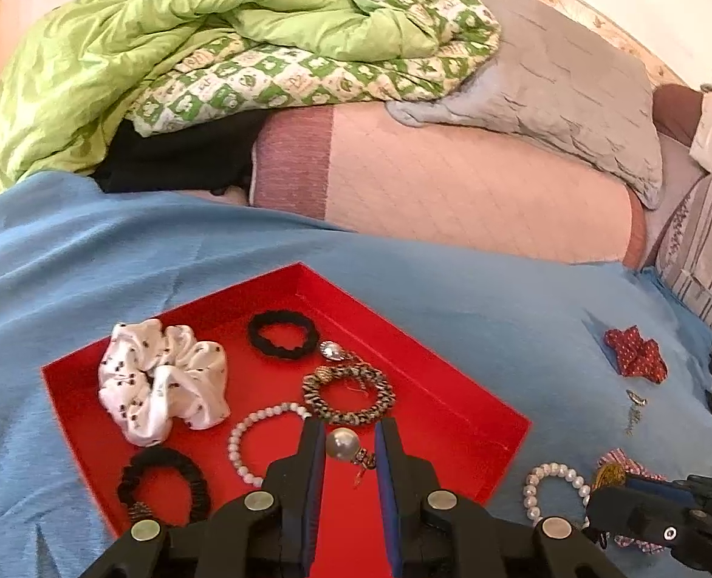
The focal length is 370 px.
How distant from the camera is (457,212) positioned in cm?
55.0

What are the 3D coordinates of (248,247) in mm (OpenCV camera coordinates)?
(-119, -48, 404)

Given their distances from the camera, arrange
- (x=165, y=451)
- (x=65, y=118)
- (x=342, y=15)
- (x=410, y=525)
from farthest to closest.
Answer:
(x=342, y=15) → (x=65, y=118) → (x=165, y=451) → (x=410, y=525)

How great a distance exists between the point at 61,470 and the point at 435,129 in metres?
0.581

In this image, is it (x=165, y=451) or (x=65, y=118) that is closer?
(x=165, y=451)

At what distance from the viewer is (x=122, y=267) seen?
318mm

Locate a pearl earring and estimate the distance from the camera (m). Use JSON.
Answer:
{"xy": [343, 444], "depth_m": 0.122}

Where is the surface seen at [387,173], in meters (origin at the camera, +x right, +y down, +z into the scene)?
(0.044, -0.164, 0.511)

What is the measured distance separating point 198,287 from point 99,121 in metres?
0.349

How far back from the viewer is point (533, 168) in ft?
1.839

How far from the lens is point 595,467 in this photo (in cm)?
24.0

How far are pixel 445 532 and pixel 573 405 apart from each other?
30.2 centimetres

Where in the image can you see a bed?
(20, 303)

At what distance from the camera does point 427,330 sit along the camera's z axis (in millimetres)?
349

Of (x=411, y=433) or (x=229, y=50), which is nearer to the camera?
(x=411, y=433)

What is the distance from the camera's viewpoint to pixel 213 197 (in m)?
0.498

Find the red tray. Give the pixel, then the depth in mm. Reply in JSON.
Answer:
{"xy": [500, 430], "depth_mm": 243}

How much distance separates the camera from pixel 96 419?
185 mm

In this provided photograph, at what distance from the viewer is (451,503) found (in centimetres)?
7.3

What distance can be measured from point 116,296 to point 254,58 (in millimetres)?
382
